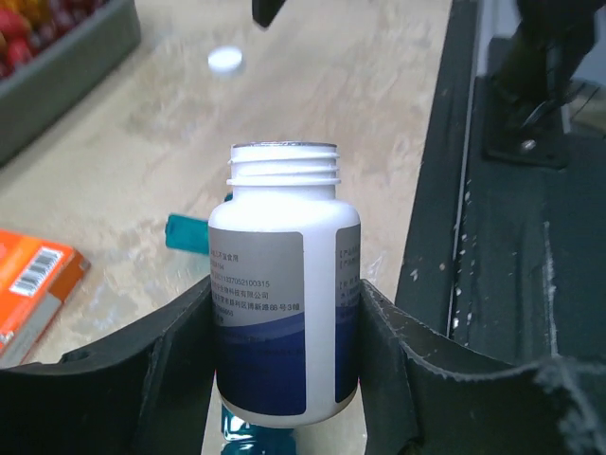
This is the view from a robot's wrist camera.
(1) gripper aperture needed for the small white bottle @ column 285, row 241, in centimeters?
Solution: around 4.6 cm
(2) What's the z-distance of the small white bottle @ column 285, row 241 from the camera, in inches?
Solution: around 3.9 in
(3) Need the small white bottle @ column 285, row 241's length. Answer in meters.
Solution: around 0.083 m
